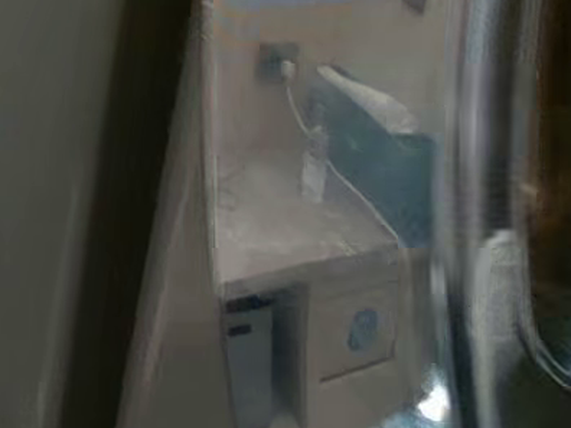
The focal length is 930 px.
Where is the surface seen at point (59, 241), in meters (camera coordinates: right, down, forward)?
(-0.083, 0.010, 0.338)

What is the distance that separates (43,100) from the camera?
31.9 centimetres

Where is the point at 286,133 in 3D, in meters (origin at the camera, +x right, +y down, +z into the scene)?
(0.000, -0.015, 0.177)

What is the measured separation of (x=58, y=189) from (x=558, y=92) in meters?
0.218

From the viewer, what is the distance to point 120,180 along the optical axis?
1.098 ft

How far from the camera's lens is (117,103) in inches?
12.59

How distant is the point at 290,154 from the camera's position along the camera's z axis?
17.7 centimetres

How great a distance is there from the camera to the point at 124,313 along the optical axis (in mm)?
357

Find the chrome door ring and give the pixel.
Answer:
(485, 221)

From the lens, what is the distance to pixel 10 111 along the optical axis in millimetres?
322

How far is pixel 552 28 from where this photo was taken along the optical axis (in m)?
0.145

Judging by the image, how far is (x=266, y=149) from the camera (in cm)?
17.6
